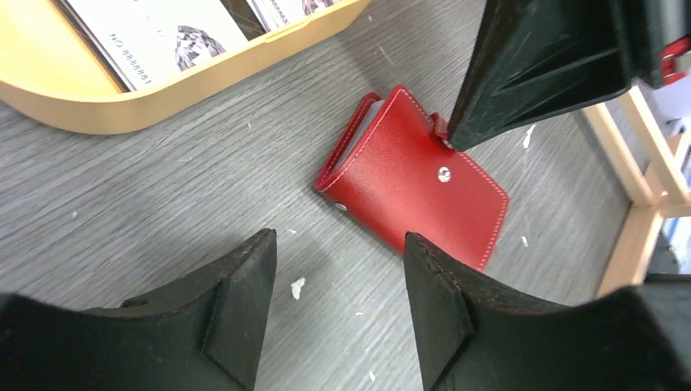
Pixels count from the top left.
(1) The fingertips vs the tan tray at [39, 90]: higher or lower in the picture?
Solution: Lower
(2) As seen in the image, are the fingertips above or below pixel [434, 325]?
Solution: Above
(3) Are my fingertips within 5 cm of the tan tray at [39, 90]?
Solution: No
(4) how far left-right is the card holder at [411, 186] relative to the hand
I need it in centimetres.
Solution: right by 3.8
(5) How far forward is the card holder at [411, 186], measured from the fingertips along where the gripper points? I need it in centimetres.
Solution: 4.3
